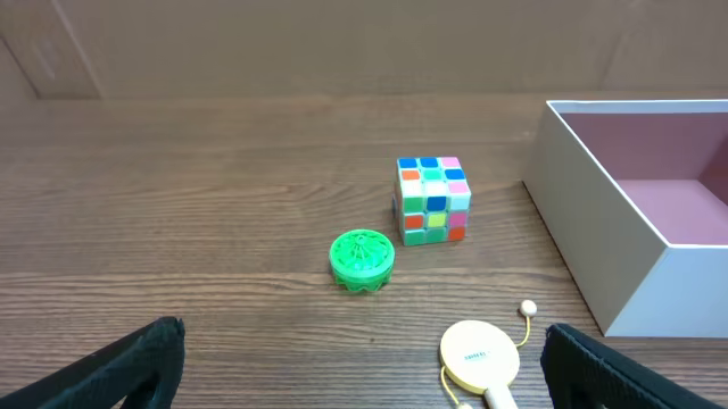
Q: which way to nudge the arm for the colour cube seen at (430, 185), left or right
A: I'm going with right.
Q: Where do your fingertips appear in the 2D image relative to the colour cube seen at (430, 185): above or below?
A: The fingertips appear below the colour cube seen at (430, 185) in the 2D image.
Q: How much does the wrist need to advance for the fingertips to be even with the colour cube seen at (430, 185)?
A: I'd say 21.2 cm.
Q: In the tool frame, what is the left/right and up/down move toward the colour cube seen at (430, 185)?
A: The alignment correction needed for the colour cube seen at (430, 185) in gripper coordinates is 5.4 cm right and 4.8 cm down.
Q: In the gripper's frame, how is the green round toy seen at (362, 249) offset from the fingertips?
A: You'd move 0.2 cm left, 9.1 cm down and 18.1 cm forward.
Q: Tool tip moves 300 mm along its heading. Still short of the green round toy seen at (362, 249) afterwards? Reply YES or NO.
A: NO
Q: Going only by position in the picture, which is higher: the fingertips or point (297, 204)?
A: Point (297, 204) is higher in the picture.
